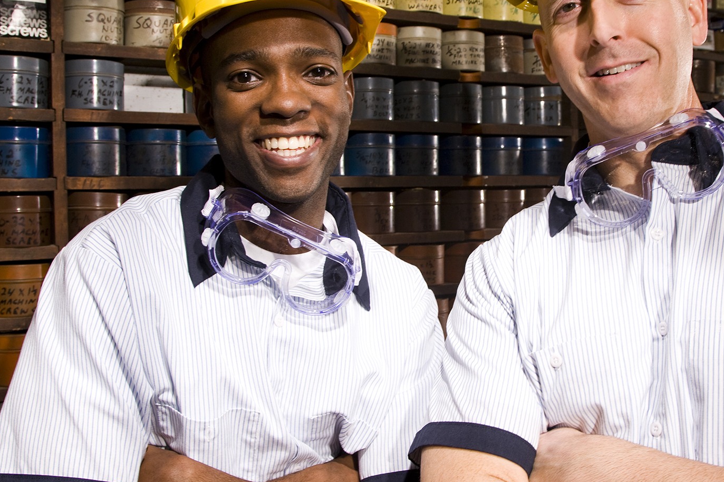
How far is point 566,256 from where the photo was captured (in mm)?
1212

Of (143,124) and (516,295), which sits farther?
(143,124)

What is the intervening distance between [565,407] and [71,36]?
2.58m

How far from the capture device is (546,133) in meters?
3.71

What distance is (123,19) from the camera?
3.16 m

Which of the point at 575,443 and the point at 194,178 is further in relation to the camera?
the point at 194,178

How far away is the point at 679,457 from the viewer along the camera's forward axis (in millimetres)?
982

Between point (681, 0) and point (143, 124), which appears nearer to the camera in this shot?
point (681, 0)

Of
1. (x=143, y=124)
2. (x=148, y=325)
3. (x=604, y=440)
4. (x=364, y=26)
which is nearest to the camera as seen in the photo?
(x=604, y=440)

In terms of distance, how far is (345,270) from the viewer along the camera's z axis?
1612 millimetres

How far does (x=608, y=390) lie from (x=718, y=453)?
17 centimetres

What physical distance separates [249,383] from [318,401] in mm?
134

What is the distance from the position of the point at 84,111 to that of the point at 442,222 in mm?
1605

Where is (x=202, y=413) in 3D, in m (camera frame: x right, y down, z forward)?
(-0.29, 0.32, 1.47)

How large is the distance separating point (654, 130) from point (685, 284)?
0.26m

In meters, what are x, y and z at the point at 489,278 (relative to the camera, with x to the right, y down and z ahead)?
(0.21, 0.06, 1.25)

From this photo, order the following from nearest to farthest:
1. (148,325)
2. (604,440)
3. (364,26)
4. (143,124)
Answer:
(604,440)
(148,325)
(364,26)
(143,124)

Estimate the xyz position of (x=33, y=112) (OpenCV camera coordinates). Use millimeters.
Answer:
(-1179, -467, 2958)

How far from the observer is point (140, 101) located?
352 cm

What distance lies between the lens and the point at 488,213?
366 cm

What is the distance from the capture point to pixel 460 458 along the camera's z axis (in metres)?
1.10

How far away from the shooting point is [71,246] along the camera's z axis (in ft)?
5.03

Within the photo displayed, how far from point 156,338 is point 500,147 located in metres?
2.48
